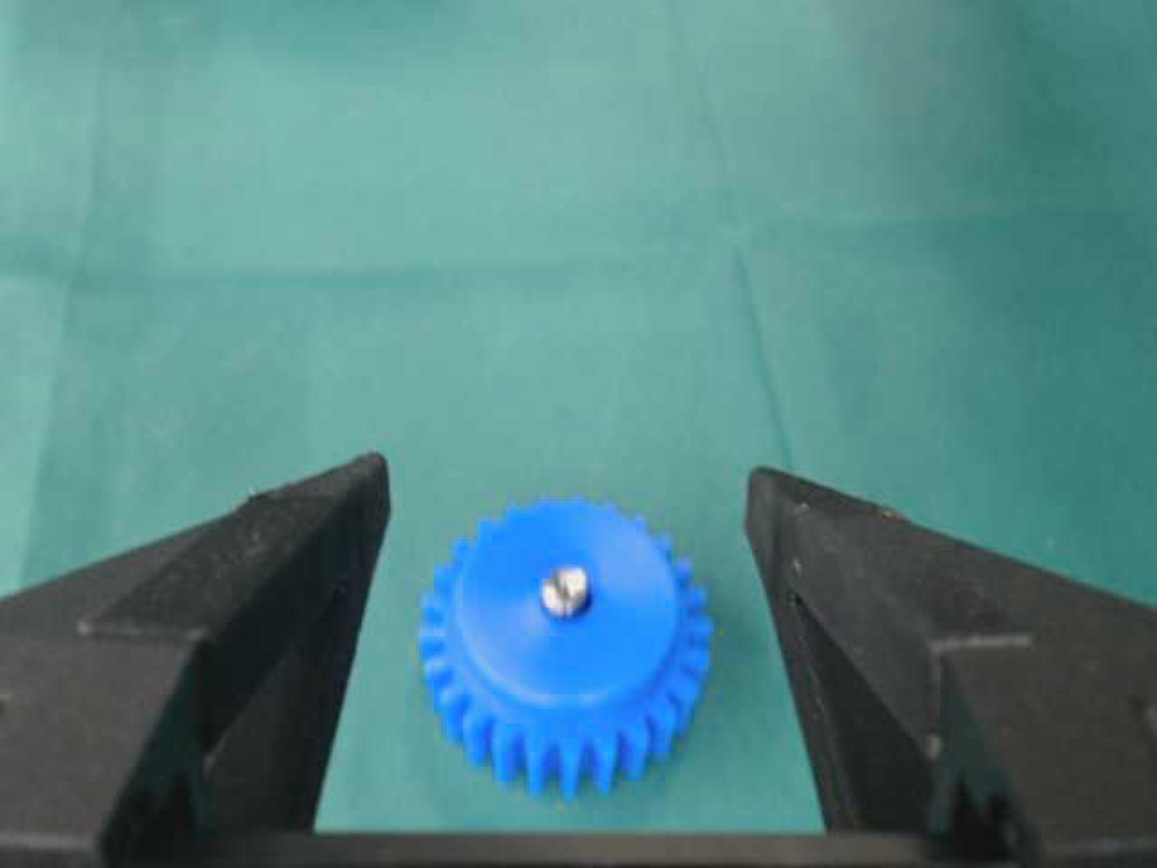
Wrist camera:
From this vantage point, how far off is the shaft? around 30.6 centimetres
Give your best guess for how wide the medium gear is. around 7.9 centimetres
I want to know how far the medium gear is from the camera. around 29.9 centimetres
